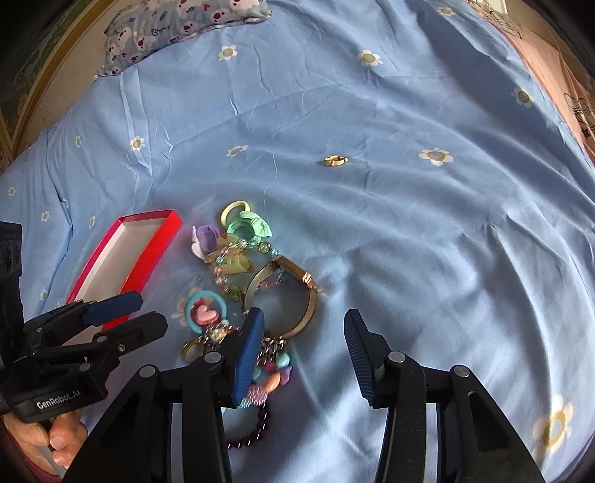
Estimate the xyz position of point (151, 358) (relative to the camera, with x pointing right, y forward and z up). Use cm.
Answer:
(-14.2, 16.6, -9.8)

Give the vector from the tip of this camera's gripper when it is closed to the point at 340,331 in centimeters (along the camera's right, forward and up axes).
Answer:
(2.3, 1.3, -1.3)

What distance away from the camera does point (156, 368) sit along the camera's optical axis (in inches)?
2.53

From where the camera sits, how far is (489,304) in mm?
118

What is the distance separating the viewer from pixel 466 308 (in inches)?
4.82

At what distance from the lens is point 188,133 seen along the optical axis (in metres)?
0.44

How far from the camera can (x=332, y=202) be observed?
21.6 cm

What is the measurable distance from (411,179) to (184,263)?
26.7 centimetres

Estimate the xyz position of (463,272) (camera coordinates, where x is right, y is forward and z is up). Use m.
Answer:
(0.121, 0.141, -0.013)

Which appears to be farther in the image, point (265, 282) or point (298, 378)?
point (265, 282)

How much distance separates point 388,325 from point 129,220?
0.46 m

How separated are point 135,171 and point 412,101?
67.4 cm

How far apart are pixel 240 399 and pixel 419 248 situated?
15.9 centimetres

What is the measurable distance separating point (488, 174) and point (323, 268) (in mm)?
226

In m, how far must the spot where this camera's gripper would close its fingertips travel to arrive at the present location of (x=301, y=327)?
0.03

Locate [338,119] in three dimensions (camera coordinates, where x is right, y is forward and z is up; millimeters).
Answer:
(64, 346, 238)

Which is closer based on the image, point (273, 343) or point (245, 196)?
point (273, 343)

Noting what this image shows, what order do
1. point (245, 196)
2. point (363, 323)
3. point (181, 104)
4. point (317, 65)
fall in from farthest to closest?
1. point (181, 104)
2. point (317, 65)
3. point (245, 196)
4. point (363, 323)

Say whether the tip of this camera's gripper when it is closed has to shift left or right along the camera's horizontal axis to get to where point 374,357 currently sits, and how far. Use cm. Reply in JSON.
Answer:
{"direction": "right", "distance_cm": 2.6}

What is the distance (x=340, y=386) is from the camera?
115 mm

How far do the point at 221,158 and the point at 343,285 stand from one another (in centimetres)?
35.6

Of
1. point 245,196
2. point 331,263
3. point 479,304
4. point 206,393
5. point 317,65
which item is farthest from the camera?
point 317,65

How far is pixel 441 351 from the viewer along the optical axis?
10.8 cm

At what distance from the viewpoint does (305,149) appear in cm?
31.9

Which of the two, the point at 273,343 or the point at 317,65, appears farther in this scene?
the point at 317,65

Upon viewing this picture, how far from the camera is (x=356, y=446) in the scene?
0.09 meters

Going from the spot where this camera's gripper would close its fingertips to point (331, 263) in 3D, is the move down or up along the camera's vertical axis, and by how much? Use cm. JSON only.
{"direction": "up", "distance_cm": 2.9}
